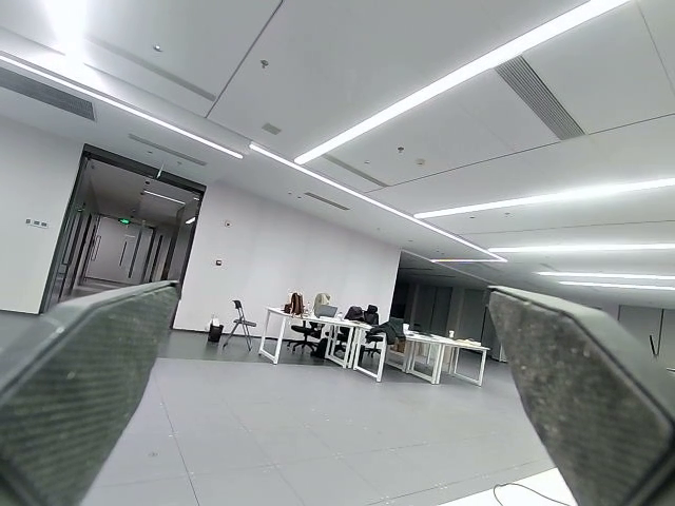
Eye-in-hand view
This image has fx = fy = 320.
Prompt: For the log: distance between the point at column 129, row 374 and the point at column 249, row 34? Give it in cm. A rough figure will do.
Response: 274

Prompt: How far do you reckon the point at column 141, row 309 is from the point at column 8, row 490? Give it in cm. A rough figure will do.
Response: 4

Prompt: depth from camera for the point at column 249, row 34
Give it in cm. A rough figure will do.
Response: 219

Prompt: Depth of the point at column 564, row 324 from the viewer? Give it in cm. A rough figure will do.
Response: 6

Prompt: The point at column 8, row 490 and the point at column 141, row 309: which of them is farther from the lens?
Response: point at column 141, row 309

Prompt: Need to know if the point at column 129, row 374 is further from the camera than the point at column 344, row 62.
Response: no

